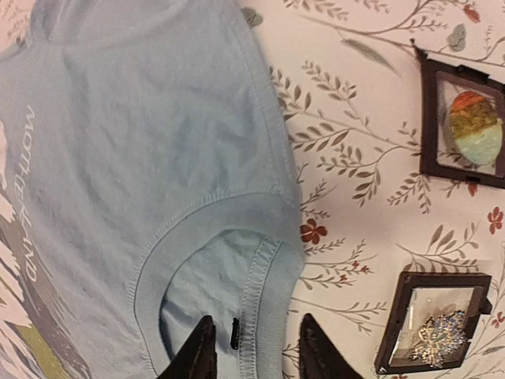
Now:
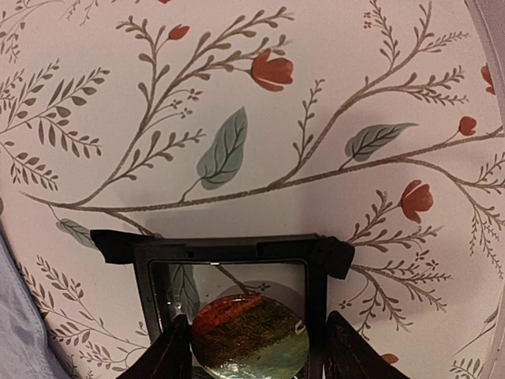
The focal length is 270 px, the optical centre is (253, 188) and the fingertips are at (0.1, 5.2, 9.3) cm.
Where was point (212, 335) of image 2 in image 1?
[463, 112]
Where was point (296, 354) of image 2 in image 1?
[498, 140]
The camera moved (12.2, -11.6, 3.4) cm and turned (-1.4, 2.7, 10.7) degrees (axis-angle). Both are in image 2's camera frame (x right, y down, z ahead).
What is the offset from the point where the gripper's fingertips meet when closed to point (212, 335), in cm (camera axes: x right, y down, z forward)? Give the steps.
Same point in image 1: (463, 112)
Lens distortion: too large to triangulate
Depth ~ 8.2 cm
Right of the camera ~ -1.4 cm
Down from the camera ~ 5.0 cm
From the fingertips = (right, down, depth) - fingertips = (-1.4, 5.0, 8.2) - (0.1, 5.2, 9.3) = (-1.5, -0.2, -1.1) cm
If I closed now, would that point be between the fingertips? yes
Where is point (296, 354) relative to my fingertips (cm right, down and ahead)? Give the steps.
Same point in image 1: (498, 140)
Lens distortion: too large to triangulate
Depth ~ 8.1 cm
Right of the camera ~ 1.5 cm
Down from the camera ~ 5.8 cm
From the fingertips = (right, down, depth) - fingertips = (1.5, 5.8, 8.1) - (0.1, 5.2, 9.3) = (1.4, 0.6, -1.2) cm
If I closed now, would that point be between the fingertips? yes
